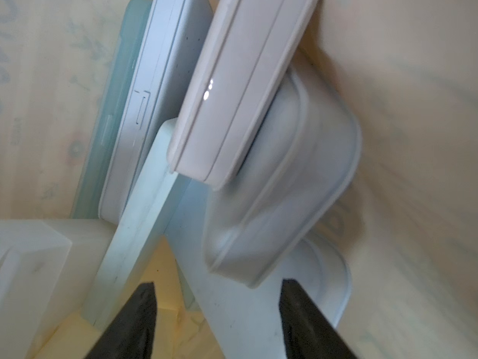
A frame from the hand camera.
required lateral move for the slim blue case seen at x=139, y=209: left
the slim blue case seen at x=139, y=209 depth along approach from the jaw tips: 81 mm
